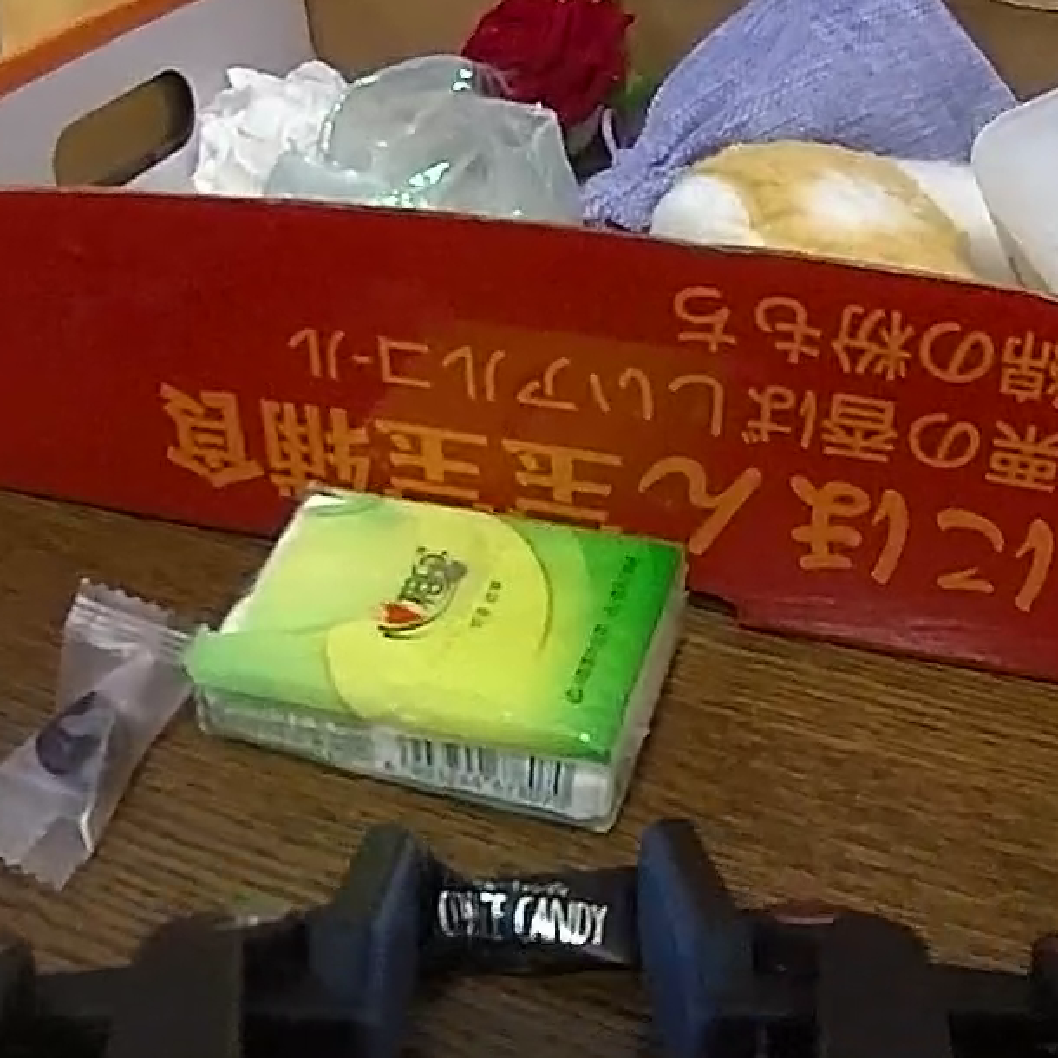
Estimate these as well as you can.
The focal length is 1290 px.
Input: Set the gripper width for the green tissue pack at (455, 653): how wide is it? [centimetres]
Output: 6.6 centimetres.
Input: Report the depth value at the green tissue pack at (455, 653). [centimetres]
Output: 18.4 centimetres.
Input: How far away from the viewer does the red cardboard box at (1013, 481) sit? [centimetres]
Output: 18.1 centimetres.
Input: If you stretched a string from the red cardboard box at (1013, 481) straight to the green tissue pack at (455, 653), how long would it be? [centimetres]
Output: 8.6 centimetres.
